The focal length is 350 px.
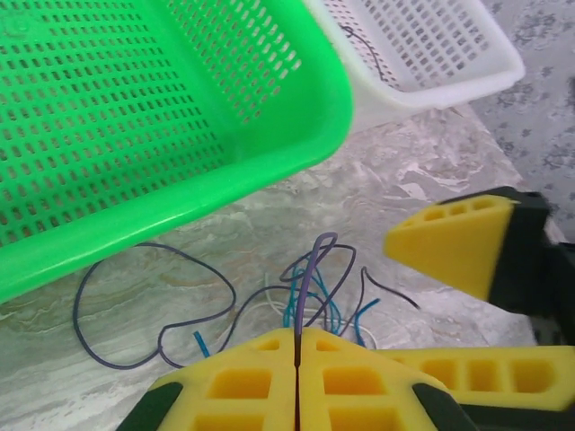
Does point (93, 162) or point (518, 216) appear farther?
point (93, 162)

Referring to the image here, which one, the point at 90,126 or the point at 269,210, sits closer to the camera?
the point at 90,126

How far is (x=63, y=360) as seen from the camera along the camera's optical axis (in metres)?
0.174

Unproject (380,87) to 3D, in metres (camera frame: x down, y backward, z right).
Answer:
(-0.078, -0.212, 0.054)

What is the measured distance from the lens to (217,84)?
0.887 feet

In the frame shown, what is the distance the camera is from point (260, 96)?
24.8 cm

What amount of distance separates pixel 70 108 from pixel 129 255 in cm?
10.3

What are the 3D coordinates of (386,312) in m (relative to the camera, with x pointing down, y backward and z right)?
(0.077, -0.281, 0.076)

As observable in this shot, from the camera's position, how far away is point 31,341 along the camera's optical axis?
0.561 feet

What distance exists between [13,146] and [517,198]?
10.68 inches

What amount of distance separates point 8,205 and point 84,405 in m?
0.111

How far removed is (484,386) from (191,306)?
16.2cm

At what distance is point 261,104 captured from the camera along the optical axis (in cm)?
25.0

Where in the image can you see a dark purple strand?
(310, 269)

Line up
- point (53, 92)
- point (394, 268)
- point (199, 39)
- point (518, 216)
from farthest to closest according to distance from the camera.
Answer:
point (394, 268), point (199, 39), point (53, 92), point (518, 216)

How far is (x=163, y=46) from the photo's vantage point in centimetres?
27.5

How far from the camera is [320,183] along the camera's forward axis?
30.3 cm

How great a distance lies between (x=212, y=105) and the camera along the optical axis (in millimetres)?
273
